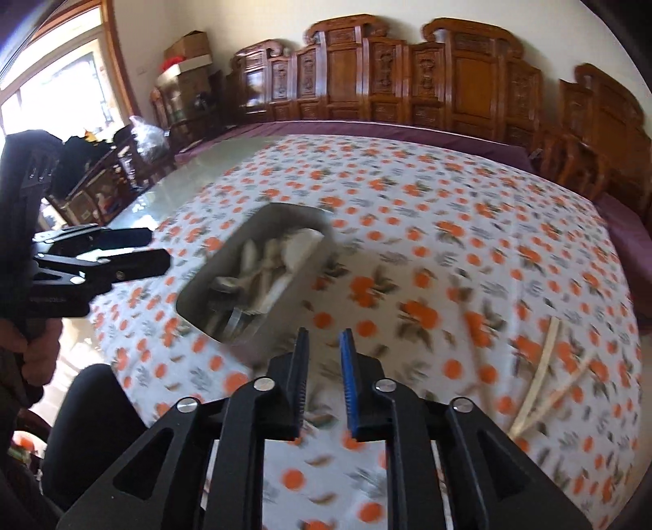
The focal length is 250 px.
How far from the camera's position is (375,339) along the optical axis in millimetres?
249

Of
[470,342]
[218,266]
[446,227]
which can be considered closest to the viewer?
[470,342]

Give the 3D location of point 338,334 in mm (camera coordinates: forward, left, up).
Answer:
(260, -14, -62)

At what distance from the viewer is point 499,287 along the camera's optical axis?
261mm

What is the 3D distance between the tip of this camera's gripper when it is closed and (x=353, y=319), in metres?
0.143

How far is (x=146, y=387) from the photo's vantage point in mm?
234

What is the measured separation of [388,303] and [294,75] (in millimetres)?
1611

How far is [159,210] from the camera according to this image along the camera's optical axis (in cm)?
56.1

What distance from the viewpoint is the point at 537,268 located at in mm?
268

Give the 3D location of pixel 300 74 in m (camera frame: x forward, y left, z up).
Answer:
(1.187, 0.150, 1.243)

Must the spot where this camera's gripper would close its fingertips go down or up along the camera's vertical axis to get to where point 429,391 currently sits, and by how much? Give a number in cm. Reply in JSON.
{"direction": "down", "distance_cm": 7.2}

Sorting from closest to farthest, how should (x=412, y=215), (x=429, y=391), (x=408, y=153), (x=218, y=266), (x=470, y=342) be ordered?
(x=429, y=391)
(x=470, y=342)
(x=218, y=266)
(x=412, y=215)
(x=408, y=153)

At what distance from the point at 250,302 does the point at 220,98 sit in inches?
81.61

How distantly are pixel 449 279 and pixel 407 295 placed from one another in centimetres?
6.2

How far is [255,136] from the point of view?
4.062 ft

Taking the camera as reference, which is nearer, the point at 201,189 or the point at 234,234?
the point at 234,234

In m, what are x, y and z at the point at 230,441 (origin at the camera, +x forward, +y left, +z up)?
(0.050, 0.024, -0.042)

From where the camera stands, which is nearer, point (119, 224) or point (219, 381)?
point (219, 381)

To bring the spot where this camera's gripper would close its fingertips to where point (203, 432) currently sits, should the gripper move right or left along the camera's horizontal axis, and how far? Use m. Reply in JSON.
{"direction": "left", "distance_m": 0.037}

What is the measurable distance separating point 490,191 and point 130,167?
1958mm

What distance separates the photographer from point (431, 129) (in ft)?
3.235

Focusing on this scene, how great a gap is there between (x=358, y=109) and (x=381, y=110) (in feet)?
0.441

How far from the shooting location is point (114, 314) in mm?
327

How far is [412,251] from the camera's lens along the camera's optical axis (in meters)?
0.323

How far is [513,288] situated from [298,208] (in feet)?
1.020

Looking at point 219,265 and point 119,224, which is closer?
point 219,265

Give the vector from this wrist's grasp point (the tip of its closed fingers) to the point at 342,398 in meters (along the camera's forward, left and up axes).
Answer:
(0.084, -0.015, -0.078)
